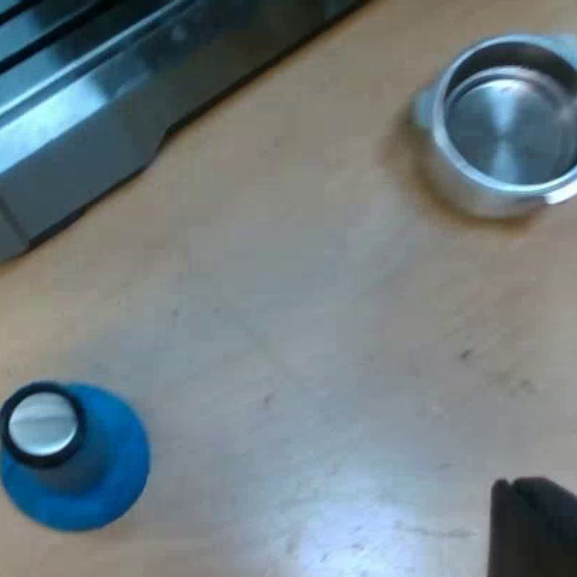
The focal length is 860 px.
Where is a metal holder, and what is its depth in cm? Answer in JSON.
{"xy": [518, 125], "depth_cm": 31.6}
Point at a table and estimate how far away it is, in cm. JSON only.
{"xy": [343, 383], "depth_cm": 30.8}
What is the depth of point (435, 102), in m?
0.296
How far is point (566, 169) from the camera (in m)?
0.302
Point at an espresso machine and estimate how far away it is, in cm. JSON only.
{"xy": [61, 101], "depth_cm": 27.7}
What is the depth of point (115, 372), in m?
0.308
